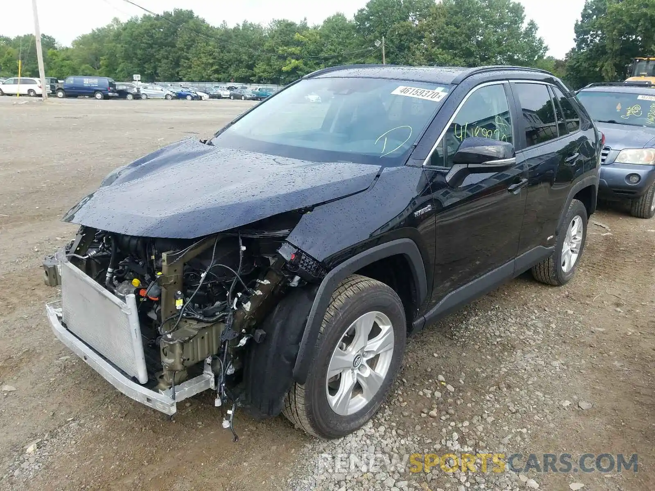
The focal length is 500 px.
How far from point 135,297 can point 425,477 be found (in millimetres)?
1649

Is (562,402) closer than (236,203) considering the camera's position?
No

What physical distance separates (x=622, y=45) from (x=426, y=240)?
158 feet

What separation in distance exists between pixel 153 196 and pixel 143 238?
8.2 inches

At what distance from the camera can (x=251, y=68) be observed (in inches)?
3071

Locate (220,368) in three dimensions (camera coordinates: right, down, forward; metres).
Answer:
(-0.49, 0.56, 2.30)

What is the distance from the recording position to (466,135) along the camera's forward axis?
10.5 ft

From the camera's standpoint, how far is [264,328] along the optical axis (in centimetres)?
231

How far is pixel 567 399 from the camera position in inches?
124

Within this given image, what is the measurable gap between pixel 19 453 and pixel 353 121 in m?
2.63

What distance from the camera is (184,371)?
225 cm

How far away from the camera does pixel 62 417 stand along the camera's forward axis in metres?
2.77

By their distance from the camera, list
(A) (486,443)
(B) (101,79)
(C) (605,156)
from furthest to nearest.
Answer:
(B) (101,79), (C) (605,156), (A) (486,443)

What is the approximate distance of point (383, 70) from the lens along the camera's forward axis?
3.68 metres

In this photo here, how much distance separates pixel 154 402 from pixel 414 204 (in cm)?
159

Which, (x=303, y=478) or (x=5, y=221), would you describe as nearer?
(x=303, y=478)

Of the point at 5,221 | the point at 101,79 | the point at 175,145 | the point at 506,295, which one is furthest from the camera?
the point at 101,79

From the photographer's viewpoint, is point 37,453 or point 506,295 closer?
point 37,453

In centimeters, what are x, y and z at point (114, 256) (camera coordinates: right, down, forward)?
(-109, 6, 258)

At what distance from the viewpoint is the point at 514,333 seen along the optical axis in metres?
3.95

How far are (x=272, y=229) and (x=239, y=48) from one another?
82697 millimetres

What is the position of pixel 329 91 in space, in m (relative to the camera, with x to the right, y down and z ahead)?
(0.01, -1.13, 3.67)

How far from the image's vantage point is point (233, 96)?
176 ft
